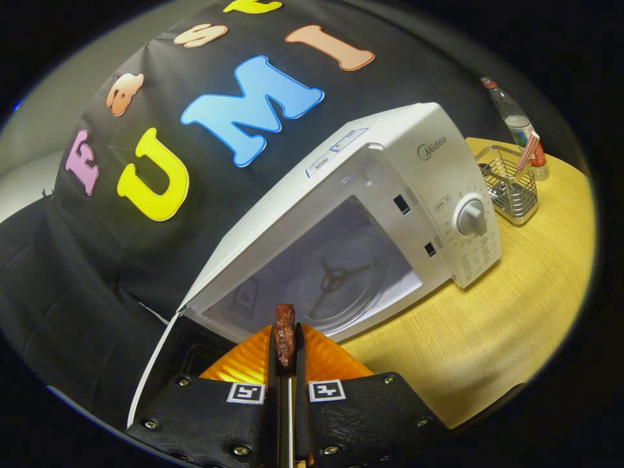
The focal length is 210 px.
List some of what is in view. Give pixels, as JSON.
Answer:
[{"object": "pale wall", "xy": [26, 156]}, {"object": "black cloth wall", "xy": [79, 272]}, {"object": "light wooden table", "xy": [488, 325]}]

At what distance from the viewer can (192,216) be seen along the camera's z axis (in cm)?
60.4

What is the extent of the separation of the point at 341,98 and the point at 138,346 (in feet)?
4.071

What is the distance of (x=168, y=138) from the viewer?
49.3cm

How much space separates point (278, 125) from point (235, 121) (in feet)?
0.411

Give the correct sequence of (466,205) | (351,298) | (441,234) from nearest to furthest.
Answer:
1. (466,205)
2. (441,234)
3. (351,298)

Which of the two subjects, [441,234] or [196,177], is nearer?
[441,234]

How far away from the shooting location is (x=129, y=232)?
0.583 m

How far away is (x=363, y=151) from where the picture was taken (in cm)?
13.9

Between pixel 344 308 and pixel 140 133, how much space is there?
0.835 meters

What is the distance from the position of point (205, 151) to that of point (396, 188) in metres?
0.584

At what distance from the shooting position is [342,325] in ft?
0.928

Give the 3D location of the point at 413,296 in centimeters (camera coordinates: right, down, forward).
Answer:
(13.7, 9.1, 25.0)

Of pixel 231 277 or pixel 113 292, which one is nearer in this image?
pixel 231 277

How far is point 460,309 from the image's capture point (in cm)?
20.8

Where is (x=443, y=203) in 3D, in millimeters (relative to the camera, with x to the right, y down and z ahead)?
(113, -31, 155)

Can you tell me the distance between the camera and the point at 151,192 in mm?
557

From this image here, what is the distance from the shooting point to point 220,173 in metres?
0.566
